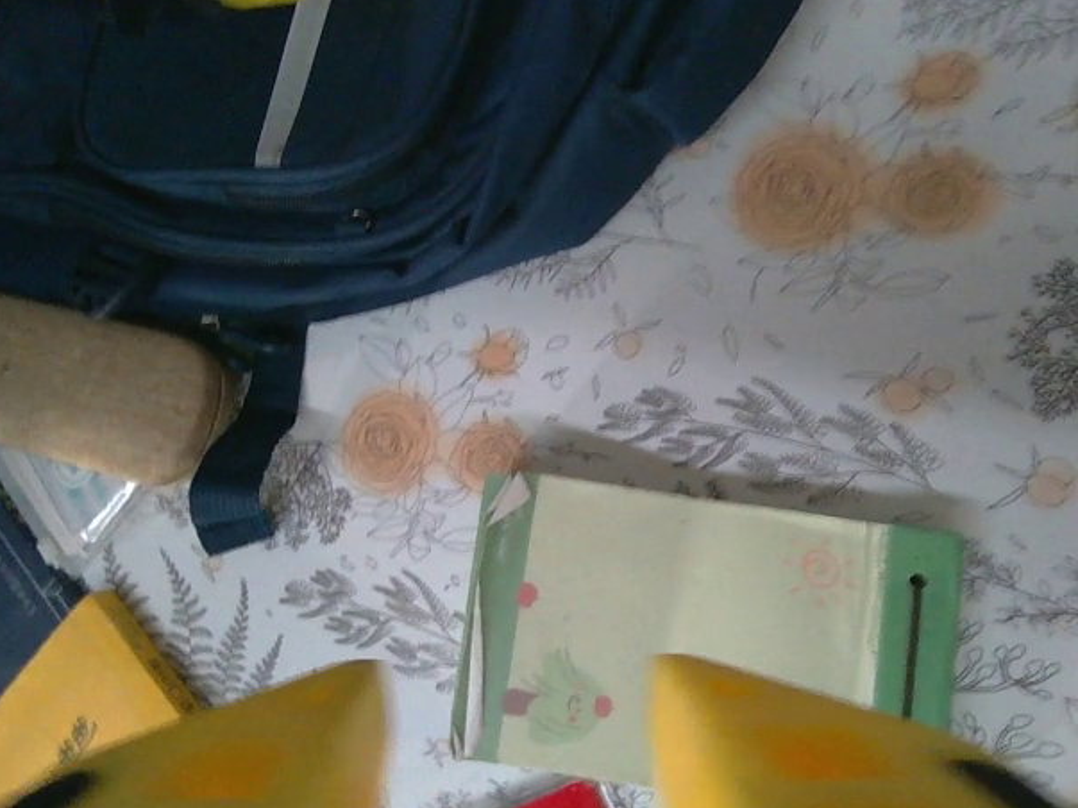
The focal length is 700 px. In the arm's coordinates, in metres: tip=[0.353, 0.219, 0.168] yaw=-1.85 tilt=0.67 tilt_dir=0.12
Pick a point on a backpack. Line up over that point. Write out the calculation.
Backpack: at (383, 102)
Going straight down, the gripper lands at: (640, 604)
Offset right in the image ≈ -0.067 m
Offset up in the image ≈ 0.159 m
Image right, in the arm's axes = (cos(yaw), sin(yaw)) = (cos(-1.85), sin(-1.85)) = (-0.276, -0.961)
Image up, in the arm's axes = (-sin(yaw), cos(yaw)) = (0.961, -0.276)
Move = offset right * image right + offset up * image up = -0.067 * (-0.276, -0.961) + 0.159 * (0.961, -0.276) = (0.171, 0.021) m
Target = tip + move = (0.353, 0.219) + (0.171, 0.021) = (0.524, 0.240) m
Distance to move = sqrt(0.171^2 + 0.021^2) = 0.172 m
Lined up before the move (within 0.02 m)? 0.172 >= 0.02, so no
